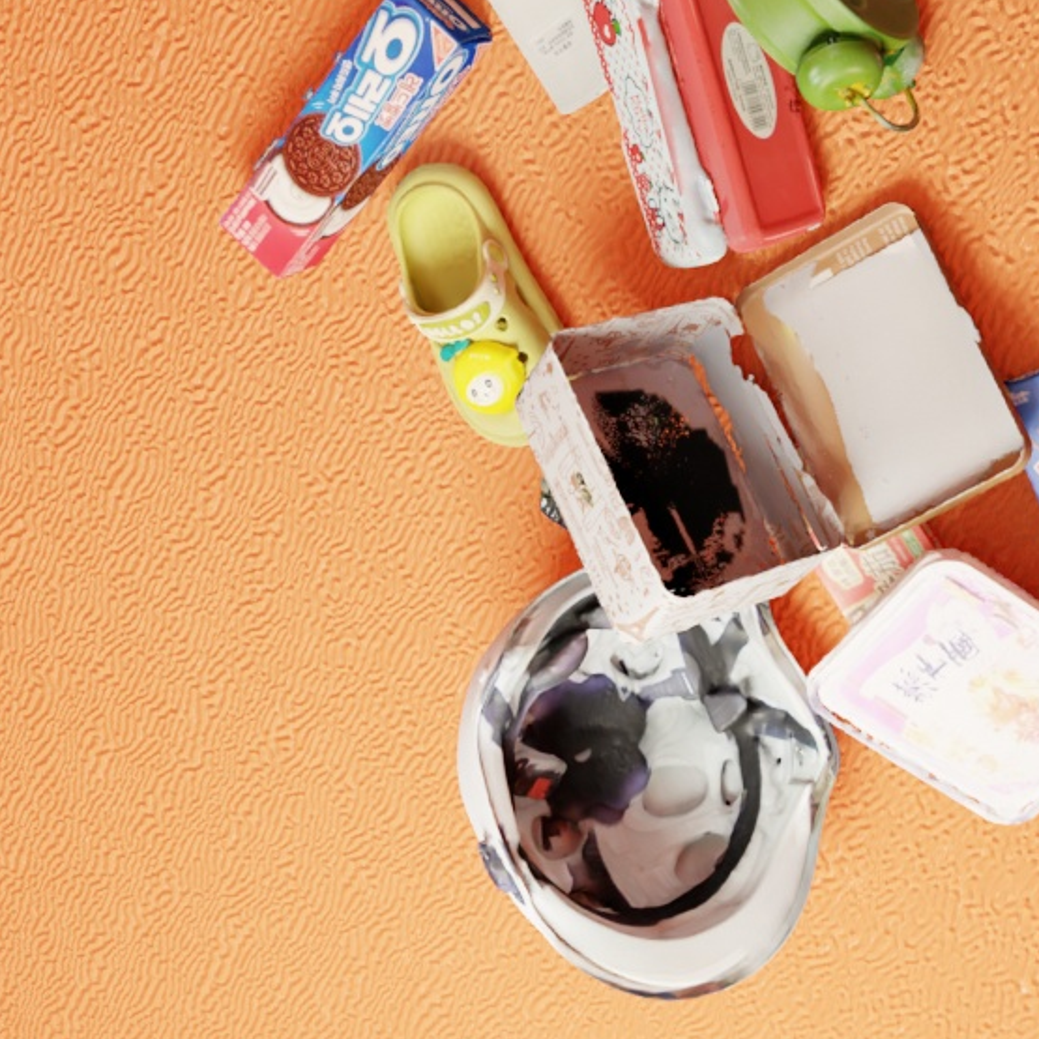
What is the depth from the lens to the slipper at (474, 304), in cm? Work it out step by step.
Edge pixels: (396, 189), (526, 445)
Actual size parallel to the image plane ≈ 18.1 cm
Size in pixels = √((526 − 396)² + (445 − 189)²) = 287 px
Focal length ≈ 1720 px
Distance from the camera = focal length × actual size / size in pixels = 1720 × 18.1 / 287 = 108.5 cm
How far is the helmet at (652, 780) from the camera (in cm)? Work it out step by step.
Edge pixels: (586, 575), (586, 974)
Actual size parallel to the image plane ≈ 24.7 cm
Size in pixels = 974 − 575 = 399 px
Distance from the camera = focal length × actual size / size in pixels = 1720 × 24.7 / 399 = 106.5 cm
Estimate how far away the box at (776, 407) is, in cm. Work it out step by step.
Edge pixels: (557, 515), (975, 325)
Actual size parallel to the image plane ≈ 27.0 cm
Size in pixels = √((975 − 557)² + (515 − 325)²) = 459 px
Distance from the camera = focal length × actual size / size in pixels = 1720 × 27.0 / 459 = 101.2 cm
